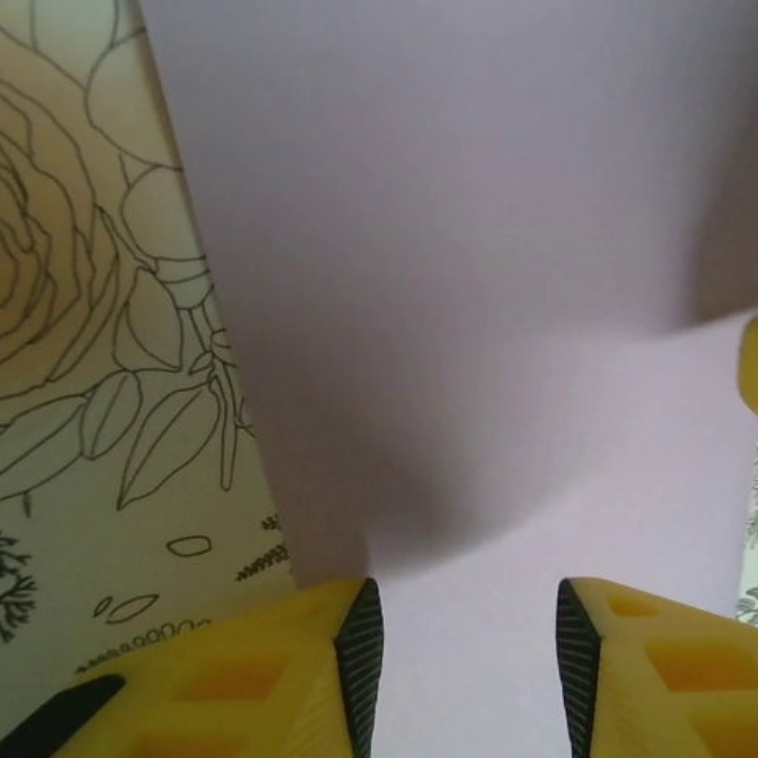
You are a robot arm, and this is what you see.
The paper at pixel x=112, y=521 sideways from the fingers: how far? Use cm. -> left: 4.4 centimetres
